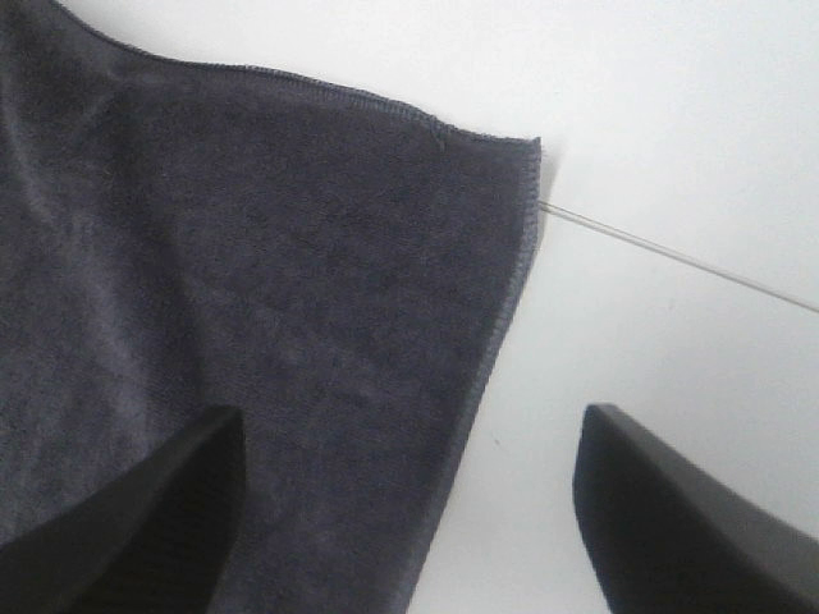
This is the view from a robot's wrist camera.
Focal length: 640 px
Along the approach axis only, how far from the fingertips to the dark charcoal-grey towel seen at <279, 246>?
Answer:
138 millimetres
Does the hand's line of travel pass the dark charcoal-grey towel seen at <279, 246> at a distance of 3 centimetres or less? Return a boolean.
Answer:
false
